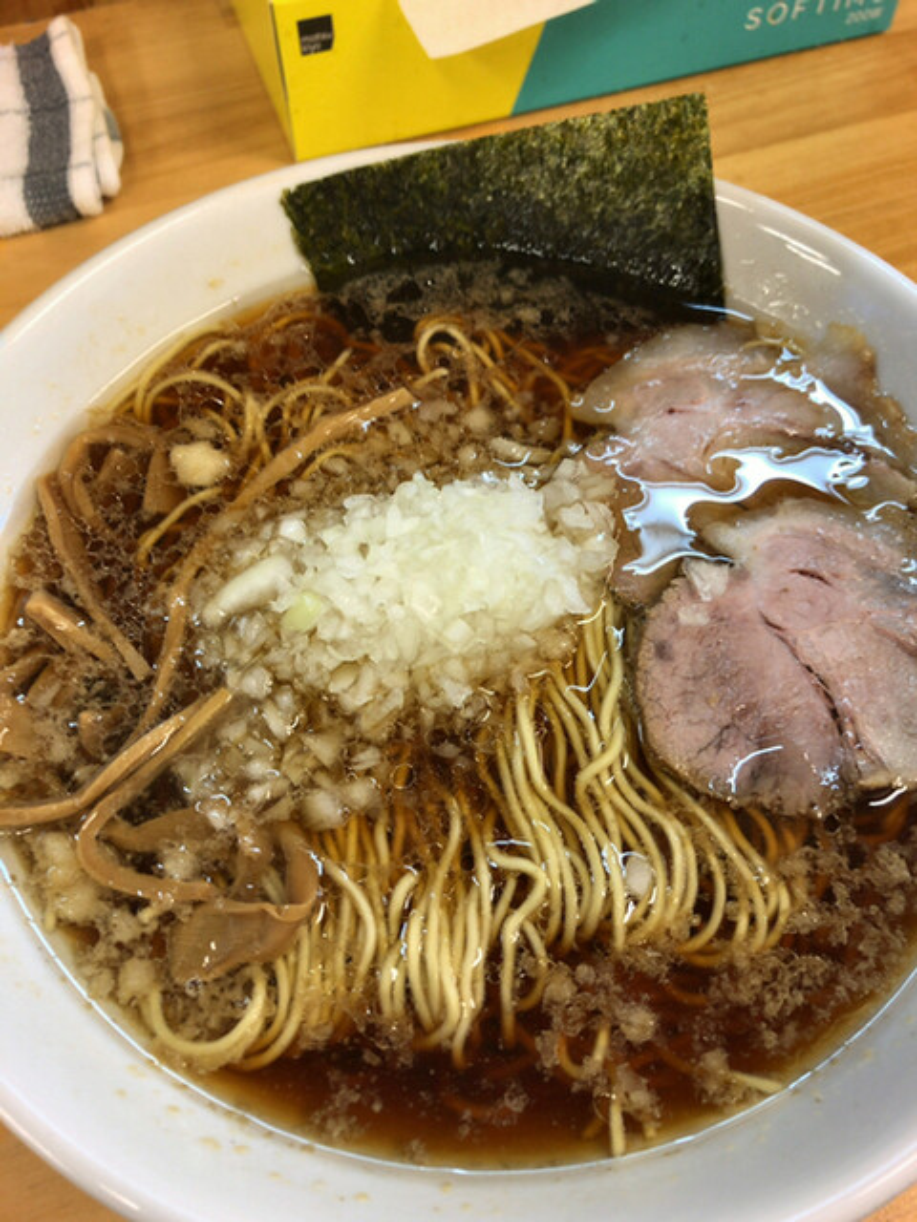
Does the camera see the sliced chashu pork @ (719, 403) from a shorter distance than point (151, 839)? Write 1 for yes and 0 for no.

0

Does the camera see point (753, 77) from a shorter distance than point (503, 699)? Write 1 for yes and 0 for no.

0

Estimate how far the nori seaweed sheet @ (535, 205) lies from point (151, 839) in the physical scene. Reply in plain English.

Around 17.3cm, point to point.

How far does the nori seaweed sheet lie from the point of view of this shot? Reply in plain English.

Estimated at 33.4cm.

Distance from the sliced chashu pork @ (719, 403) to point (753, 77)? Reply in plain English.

Close to 10.7cm.

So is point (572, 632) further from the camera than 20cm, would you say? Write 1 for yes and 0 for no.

1

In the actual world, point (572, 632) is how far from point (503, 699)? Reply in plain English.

I get 2.2cm.

